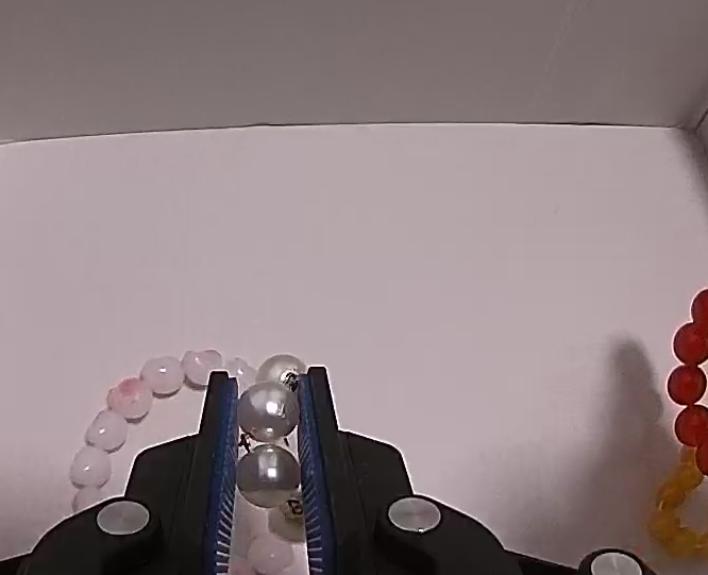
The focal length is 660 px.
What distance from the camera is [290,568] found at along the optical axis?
173 mm

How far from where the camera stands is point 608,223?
24.6 cm

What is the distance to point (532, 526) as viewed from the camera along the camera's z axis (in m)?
0.19

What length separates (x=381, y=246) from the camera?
0.741 ft

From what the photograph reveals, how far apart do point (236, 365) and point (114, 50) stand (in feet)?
0.36

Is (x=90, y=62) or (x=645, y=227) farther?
(x=645, y=227)

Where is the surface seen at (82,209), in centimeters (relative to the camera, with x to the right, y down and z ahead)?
(-9.5, -2.7, 21.4)

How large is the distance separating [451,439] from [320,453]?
112 mm

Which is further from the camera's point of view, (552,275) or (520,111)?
(520,111)

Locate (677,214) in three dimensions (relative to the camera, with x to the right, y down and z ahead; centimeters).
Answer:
(14.0, -2.9, 25.5)

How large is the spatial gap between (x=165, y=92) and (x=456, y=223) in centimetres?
11.4

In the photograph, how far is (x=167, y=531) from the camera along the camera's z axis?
0.253 ft

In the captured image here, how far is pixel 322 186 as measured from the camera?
0.23 metres

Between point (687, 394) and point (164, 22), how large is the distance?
0.675 ft

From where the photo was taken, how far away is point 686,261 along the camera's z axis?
0.24 metres

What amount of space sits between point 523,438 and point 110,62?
0.18 metres

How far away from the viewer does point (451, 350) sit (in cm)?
21.2

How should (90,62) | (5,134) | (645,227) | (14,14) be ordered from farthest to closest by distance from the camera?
(645,227)
(5,134)
(90,62)
(14,14)

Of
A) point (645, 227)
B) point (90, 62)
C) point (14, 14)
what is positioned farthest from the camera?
point (645, 227)

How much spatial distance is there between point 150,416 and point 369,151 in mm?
126

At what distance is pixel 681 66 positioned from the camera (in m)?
0.24

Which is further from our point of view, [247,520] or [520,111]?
[520,111]

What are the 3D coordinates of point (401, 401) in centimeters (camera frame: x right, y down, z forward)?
(1.5, 3.5, 20.2)
